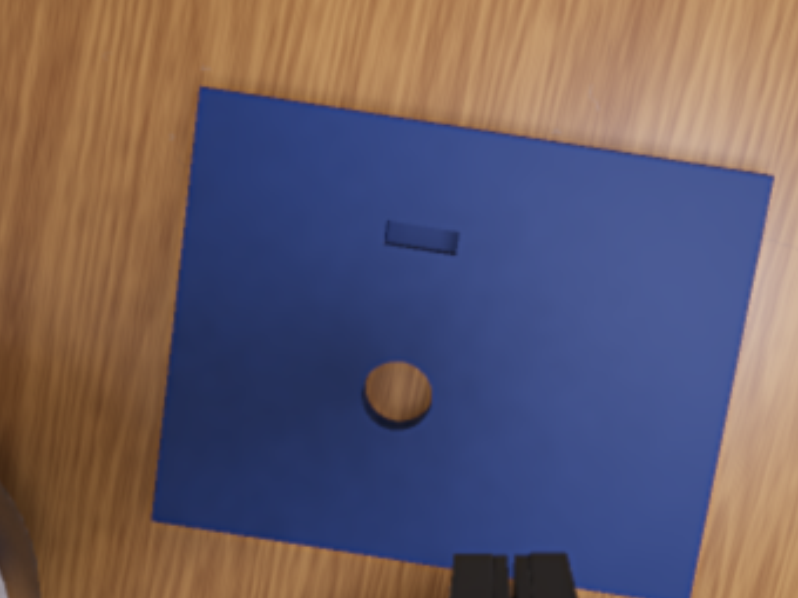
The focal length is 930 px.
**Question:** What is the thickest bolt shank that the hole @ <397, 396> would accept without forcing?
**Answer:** 0.7 in.

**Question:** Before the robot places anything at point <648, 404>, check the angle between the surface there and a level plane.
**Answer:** 0 deg.

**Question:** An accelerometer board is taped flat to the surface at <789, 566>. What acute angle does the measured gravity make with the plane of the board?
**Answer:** 90 deg.

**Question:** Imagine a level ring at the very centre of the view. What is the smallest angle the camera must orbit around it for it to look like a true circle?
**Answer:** 12 deg.

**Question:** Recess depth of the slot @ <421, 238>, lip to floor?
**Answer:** 0.2 in.

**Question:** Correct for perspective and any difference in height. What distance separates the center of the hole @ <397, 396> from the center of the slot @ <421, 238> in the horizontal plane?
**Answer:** 1.7 in.

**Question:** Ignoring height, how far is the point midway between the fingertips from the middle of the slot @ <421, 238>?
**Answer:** 1.9 in.

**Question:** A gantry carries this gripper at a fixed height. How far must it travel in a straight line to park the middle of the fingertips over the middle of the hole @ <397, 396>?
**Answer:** 1.1 in.

